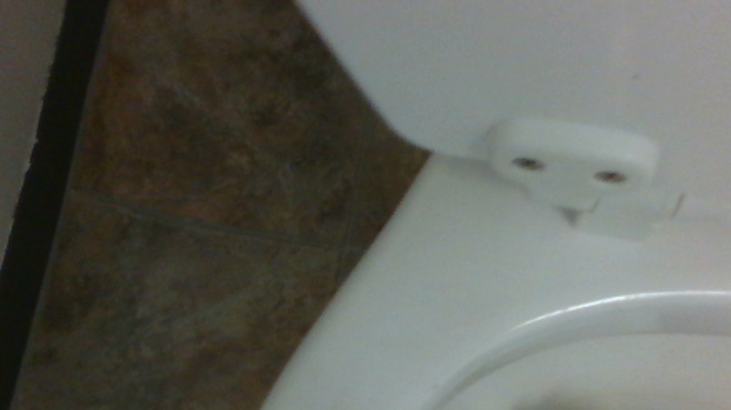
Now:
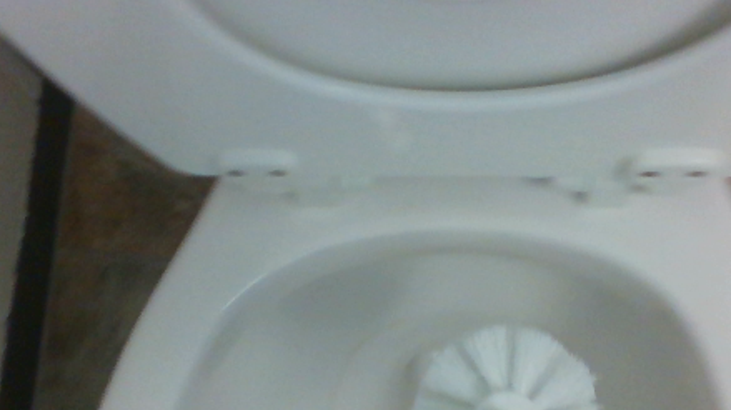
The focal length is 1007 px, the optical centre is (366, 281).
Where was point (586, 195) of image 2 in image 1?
out of view
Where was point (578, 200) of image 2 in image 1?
out of view
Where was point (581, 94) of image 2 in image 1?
out of view
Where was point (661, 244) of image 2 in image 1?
out of view
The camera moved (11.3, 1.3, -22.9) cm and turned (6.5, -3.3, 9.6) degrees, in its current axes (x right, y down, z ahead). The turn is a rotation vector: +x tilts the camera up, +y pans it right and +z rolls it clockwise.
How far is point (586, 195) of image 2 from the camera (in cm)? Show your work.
Match in image 1: out of view, so can't triangulate
Estimated depth ~ 48.2 cm
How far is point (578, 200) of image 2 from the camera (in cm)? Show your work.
Match in image 1: out of view, so can't triangulate
Estimated depth ~ 48.9 cm
